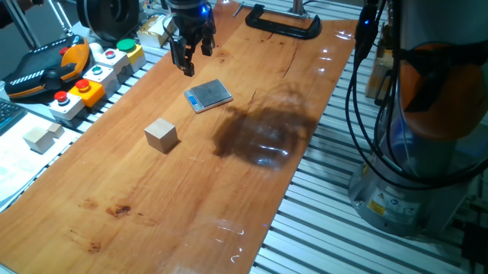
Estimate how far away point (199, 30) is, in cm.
78.0
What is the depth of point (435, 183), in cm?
66.6
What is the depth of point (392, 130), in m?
0.69
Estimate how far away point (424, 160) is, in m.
0.66
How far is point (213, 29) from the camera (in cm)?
83.2
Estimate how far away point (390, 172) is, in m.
0.69
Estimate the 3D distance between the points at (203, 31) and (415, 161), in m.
0.52
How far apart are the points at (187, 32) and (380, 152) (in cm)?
47.0
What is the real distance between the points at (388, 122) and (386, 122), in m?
0.006
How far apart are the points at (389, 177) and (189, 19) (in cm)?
51.3
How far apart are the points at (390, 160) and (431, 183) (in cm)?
8.5
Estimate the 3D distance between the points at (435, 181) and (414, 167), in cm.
4.9
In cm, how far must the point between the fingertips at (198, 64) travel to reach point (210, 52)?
4.5
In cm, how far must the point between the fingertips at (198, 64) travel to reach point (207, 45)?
5.2
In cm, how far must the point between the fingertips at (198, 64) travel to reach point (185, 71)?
5.9
